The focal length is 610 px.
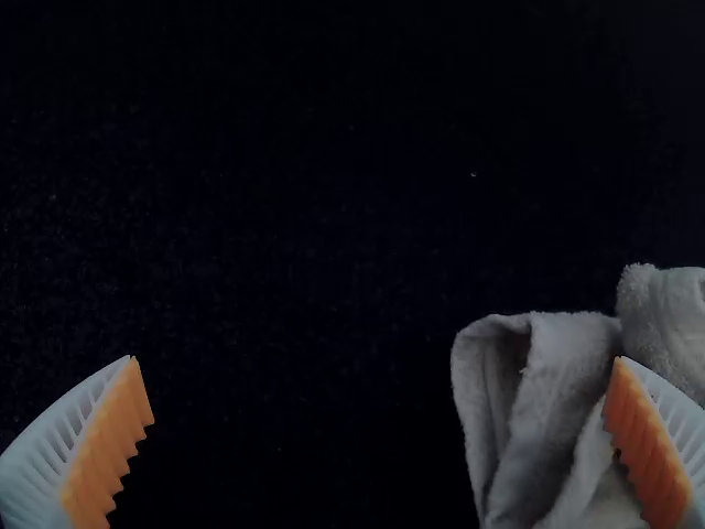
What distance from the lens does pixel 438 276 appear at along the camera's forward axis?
0.23 metres

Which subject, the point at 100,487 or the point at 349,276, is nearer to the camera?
the point at 100,487

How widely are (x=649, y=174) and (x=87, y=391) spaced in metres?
0.33

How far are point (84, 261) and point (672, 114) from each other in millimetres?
392

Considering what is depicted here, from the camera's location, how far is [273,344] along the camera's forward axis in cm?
19.3

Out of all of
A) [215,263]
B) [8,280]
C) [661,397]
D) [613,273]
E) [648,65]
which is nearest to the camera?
[661,397]

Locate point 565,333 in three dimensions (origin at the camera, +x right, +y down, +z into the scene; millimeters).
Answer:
(59, 19, 190)

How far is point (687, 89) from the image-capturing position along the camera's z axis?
0.42 metres

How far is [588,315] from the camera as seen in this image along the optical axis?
207 millimetres

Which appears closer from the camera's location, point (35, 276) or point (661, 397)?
point (661, 397)

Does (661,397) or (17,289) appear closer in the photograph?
(661,397)

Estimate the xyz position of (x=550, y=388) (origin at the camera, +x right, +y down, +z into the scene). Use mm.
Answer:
(53, 36, 185)

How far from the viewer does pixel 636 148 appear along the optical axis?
1.112ft

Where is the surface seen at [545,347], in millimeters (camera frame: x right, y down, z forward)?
(51, 23, 184)

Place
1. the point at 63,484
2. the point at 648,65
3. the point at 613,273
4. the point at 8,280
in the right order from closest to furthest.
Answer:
1. the point at 63,484
2. the point at 8,280
3. the point at 613,273
4. the point at 648,65

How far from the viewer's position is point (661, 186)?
0.34 meters

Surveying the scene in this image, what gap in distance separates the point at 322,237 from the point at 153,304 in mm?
67

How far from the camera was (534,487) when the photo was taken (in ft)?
0.59

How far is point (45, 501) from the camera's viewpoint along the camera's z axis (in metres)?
0.07

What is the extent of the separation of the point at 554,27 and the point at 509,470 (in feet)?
0.98

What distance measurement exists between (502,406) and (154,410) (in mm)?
118

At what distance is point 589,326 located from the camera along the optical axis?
7.88 inches
